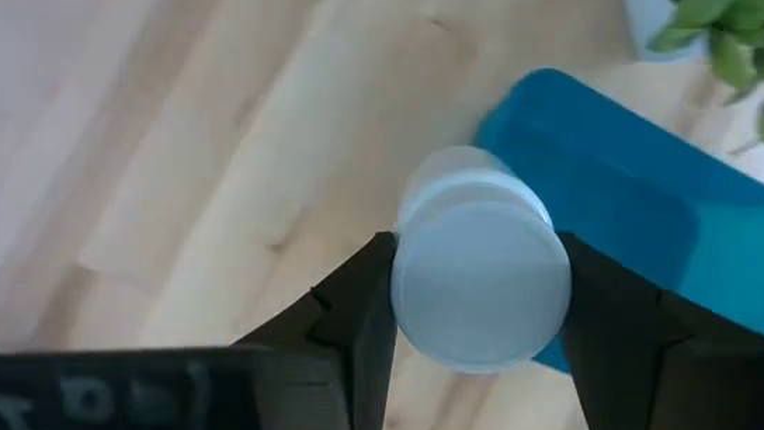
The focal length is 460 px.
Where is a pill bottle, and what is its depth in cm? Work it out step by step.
Pixel: (482, 271)
Opposite edges: (397, 252), (570, 270)
Apparent size = sqrt((570 - 397)**2 + (270 - 252)**2) = 174 px
Physical size ~ 3.2 cm
Distance = focal length * physical size / apparent size = 460 * 3.2 / 174 = 8.5 cm
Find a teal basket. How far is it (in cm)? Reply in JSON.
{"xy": [695, 233], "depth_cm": 29.8}
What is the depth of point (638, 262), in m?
0.29
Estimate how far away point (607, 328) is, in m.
0.08
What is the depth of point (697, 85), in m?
0.30
